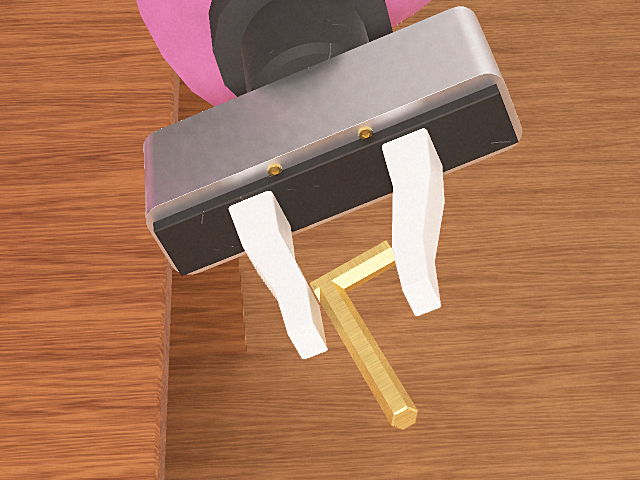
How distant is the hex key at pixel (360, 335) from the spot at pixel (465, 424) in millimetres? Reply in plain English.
Just about 1160 mm.
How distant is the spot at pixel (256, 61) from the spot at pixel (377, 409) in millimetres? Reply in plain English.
Just about 1081 mm.
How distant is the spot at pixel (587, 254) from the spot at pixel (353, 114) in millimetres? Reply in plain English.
Just about 1300 mm.
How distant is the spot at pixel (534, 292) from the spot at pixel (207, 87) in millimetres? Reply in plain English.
Just about 1127 mm.
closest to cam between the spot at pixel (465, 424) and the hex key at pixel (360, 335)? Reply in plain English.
The closer one is the hex key at pixel (360, 335).
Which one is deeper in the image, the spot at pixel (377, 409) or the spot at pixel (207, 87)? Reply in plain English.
Farther: the spot at pixel (377, 409)
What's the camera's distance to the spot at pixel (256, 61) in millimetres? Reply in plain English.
It's roughly 522 mm from the lens.
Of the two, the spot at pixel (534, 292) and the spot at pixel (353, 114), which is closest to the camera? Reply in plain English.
Going with the spot at pixel (353, 114).
